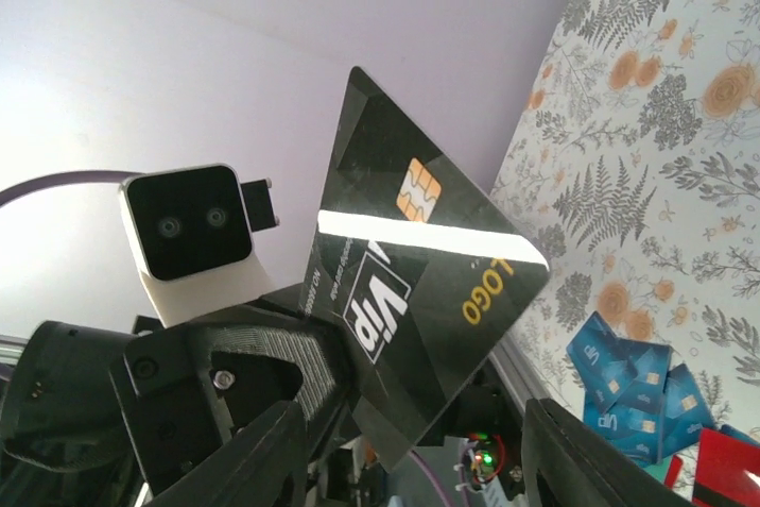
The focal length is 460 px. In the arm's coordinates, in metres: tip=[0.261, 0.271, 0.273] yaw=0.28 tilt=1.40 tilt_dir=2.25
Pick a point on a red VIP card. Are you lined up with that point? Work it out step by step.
Red VIP card: pixel (752, 478)
Going straight down, the gripper lands at: (420, 421)
Error right in the picture ≈ -0.111 m, ignoring height (the point only appears right of the landing spot because of the viewpoint)
Error up in the picture ≈ 0.042 m, ignoring height (the point only appears below the landing spot because of the viewpoint)
Picture right, in the arm's axes = (cos(yaw), sin(yaw)) = (cos(0.28), sin(0.28)) = (0.961, 0.276)
Picture up, in the arm's axes = (-sin(yaw), cos(yaw)) = (-0.276, 0.961)
Move = error right × picture right + error up × picture up = -0.111 × (0.961, 0.276) + 0.042 × (-0.276, 0.961) = (-0.118, 0.010) m
Target = tip + move = (0.261, 0.271) + (-0.118, 0.010) = (0.143, 0.281) m
Length of the move = √((-0.118)² + 0.010²) = 0.118 m
Lined up (within 0.02 m)? 0.118 ≥ 0.02, so no
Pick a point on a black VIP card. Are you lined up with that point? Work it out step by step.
Black VIP card: pixel (427, 271)
Going straight down, the gripper lands at: (420, 421)
Error right in the picture ≈ 0.028 m
Error up in the picture ≈ 0.017 m
Picture right, in the arm's axes = (cos(yaw), sin(yaw)) = (cos(0.28), sin(0.28)) = (0.961, 0.276)
Picture up, in the arm's axes = (-sin(yaw), cos(yaw)) = (-0.276, 0.961)
Move = error right × picture right + error up × picture up = 0.028 × (0.961, 0.276) + 0.017 × (-0.276, 0.961) = (0.022, 0.024) m
Target = tip + move = (0.261, 0.271) + (0.022, 0.024) = (0.283, 0.295) m
Length of the move = √(0.022² + 0.024²) = 0.033 m
Lined up (within 0.02 m)? 0.033 ≥ 0.02, so no
